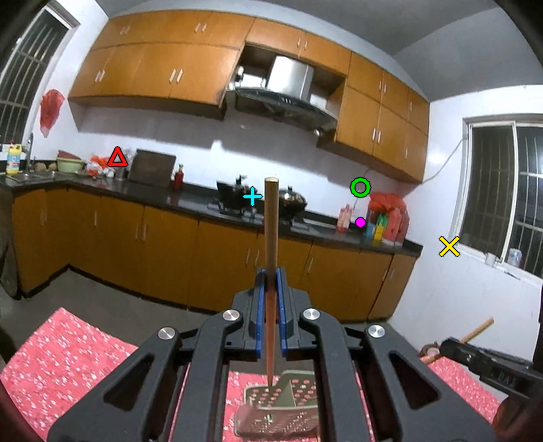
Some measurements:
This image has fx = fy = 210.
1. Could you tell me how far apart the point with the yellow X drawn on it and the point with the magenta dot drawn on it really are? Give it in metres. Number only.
0.98
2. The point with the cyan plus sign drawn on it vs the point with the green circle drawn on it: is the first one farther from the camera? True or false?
false
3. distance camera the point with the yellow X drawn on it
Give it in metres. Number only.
1.32
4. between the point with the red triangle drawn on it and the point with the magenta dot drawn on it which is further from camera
point with the magenta dot drawn on it
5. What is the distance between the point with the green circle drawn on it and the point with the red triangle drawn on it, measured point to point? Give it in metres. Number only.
2.37
